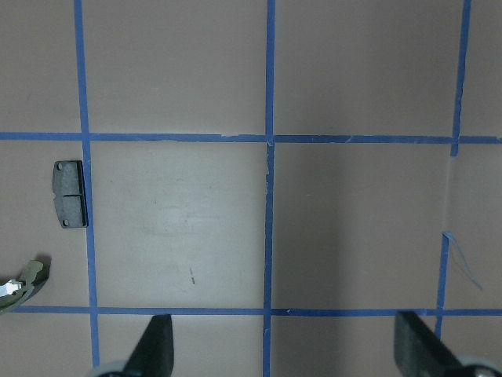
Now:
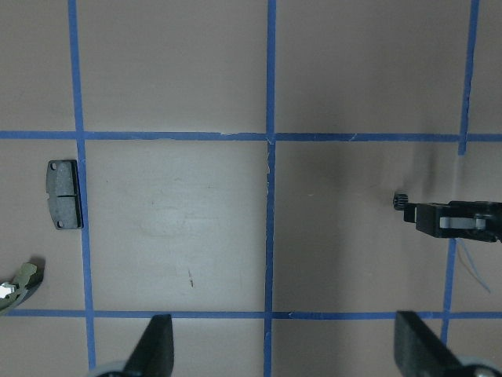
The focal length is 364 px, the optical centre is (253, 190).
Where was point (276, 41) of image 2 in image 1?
[275, 46]
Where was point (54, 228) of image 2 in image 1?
[60, 226]
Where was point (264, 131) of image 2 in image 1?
[264, 133]
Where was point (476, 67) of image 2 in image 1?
[468, 72]
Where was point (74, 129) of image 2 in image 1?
[79, 131]
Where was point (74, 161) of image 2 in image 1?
[80, 162]
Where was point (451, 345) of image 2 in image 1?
[447, 343]
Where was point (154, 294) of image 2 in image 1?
[156, 291]
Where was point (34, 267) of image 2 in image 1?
[41, 264]
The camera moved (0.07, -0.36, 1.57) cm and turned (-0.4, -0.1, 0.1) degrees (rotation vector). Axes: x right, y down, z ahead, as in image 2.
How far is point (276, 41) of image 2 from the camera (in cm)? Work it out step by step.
In image 1: (275, 46)
Lens distortion: small
With the camera's turn undone = (275, 46) rotated by (0.4, 0.1, -0.1) degrees = (275, 43)
Shift in y = 43 - 41 = 2 px, too small to triangulate
Depth ≈ 44.2 cm
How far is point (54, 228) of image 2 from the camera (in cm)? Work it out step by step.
In image 1: (60, 226)
Lens distortion: small
With the camera's turn undone = (60, 226) rotated by (0.4, 0.1, -0.1) degrees = (61, 224)
Shift in x = 61 - 54 = 7 px, too small to triangulate
Depth ≈ 47.5 cm
